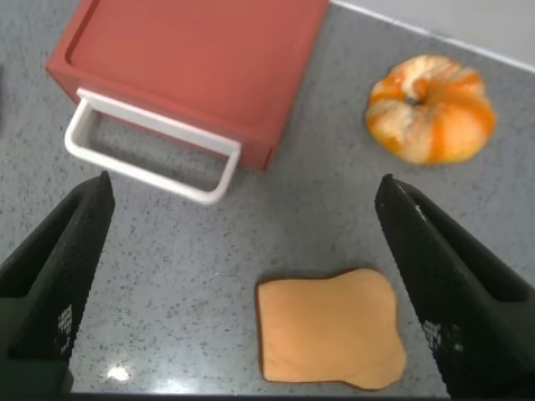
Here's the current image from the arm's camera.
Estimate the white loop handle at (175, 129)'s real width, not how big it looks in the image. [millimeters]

56

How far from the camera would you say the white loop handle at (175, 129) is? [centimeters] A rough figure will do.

31

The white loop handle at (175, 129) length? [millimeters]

151

